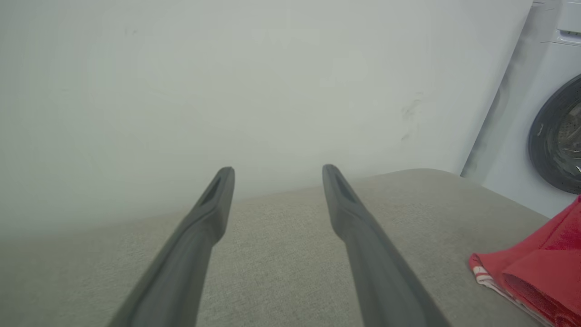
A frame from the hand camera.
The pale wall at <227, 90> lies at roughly 17.7in from the camera.
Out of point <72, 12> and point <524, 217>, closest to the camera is point <72, 12>.
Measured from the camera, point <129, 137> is 16.0in away.
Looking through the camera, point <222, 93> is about 17.6in away.
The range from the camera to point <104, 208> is 17.0in.
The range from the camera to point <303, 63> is 19.6in.
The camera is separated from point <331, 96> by 22.2in.
